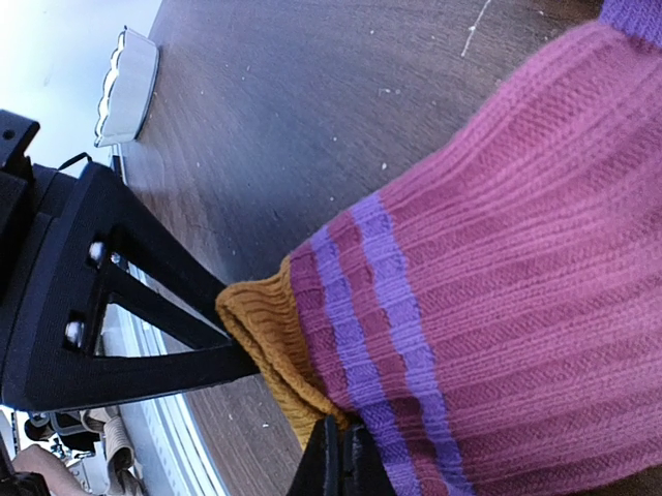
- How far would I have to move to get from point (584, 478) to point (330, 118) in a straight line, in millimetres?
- ~119 mm
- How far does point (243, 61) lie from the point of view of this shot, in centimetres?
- ~15.5 cm
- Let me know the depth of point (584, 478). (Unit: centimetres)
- ~4.8 cm
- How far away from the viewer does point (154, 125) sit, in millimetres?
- ~275 mm
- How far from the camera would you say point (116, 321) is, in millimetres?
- ~385 mm
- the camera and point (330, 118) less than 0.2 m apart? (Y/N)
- Y
